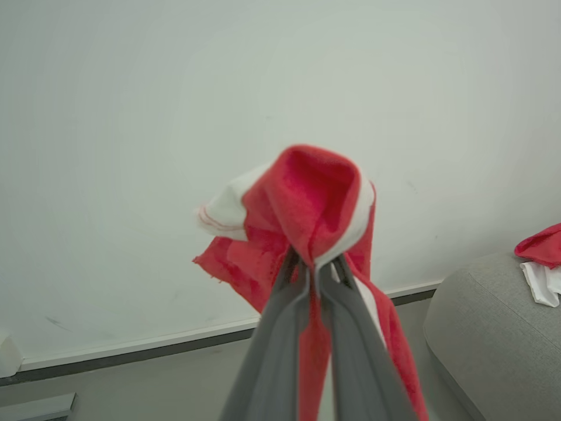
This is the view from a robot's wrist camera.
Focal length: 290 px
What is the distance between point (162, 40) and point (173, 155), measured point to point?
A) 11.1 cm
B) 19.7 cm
B
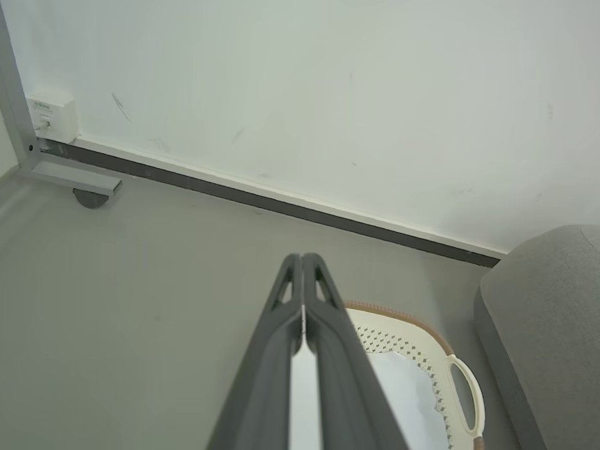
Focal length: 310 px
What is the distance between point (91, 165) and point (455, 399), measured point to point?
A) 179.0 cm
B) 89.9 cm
B
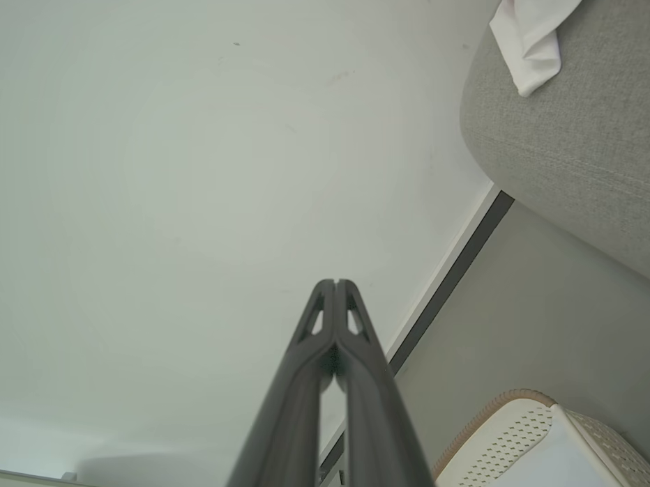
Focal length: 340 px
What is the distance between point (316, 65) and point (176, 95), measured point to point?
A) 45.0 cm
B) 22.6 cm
B
